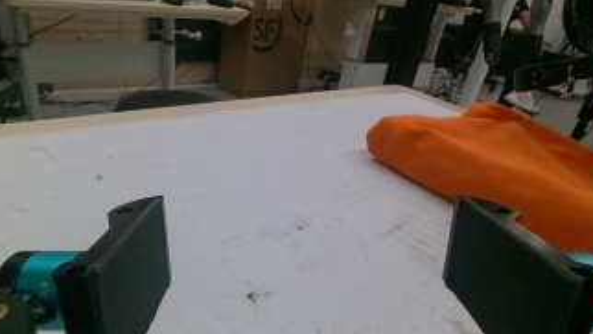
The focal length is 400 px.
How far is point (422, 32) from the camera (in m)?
1.385
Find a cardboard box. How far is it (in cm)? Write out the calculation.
Pixel: (262, 43)
Edges: (224, 41), (304, 49)
Size in the image = sqrt((304 - 224)**2 + (49 - 41)**2) = 80 px
Actual size ~ 55.0 cm
Depth = focal length * actual size / size in the image = 400 * 55.0 / 80 = 275.0 cm
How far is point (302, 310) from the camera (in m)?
0.210
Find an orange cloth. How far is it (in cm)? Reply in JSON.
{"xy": [485, 155], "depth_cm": 32.6}
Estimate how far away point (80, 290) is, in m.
0.069
